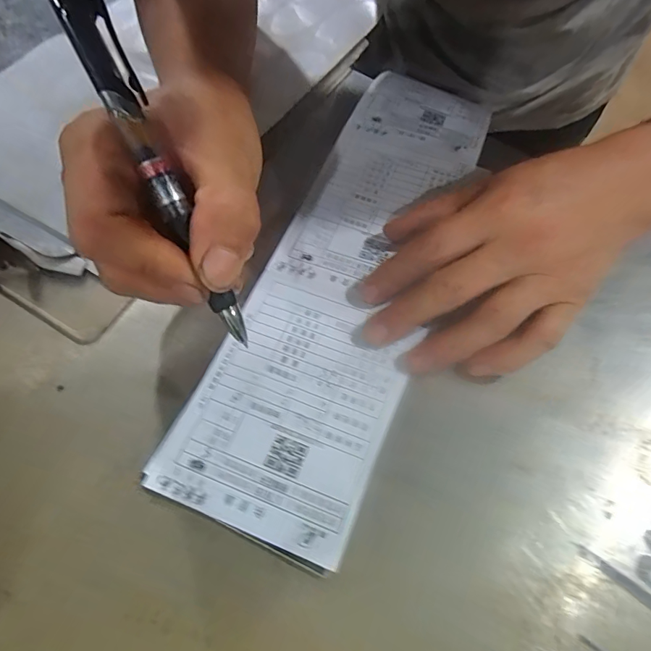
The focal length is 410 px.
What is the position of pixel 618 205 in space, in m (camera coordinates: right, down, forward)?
(0.146, -0.060, 0.209)

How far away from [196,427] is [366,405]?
8.2cm

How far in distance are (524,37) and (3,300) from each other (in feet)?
1.622

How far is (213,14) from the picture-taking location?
9.39 inches

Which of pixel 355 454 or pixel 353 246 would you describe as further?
pixel 353 246

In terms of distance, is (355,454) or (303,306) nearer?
(355,454)

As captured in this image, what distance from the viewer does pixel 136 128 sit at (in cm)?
15.2

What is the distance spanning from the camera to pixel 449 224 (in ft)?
0.658

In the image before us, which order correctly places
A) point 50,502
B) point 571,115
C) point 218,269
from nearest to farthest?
point 218,269 < point 50,502 < point 571,115

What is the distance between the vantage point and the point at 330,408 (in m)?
0.200

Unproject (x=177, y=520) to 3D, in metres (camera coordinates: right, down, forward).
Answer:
(-0.067, 0.089, 0.183)

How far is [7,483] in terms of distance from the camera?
0.193 meters

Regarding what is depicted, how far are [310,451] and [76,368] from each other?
131mm

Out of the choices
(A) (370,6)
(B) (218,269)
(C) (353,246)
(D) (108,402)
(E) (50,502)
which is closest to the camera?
(B) (218,269)

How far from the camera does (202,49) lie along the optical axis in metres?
0.217

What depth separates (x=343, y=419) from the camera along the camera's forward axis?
0.196 m

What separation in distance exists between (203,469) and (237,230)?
10.8 cm

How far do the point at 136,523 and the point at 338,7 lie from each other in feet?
1.375

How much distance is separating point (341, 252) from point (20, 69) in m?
0.311

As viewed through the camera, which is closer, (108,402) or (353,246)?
(108,402)

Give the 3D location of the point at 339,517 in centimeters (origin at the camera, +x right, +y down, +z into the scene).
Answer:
(0.6, 8.3, 17.4)

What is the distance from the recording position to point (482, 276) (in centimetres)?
19.1

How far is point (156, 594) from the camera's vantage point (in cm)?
16.9
